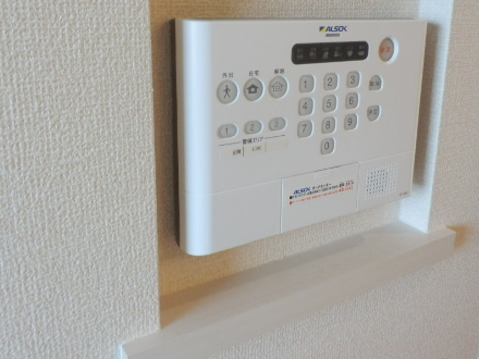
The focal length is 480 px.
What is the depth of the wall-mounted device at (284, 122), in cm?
37.9
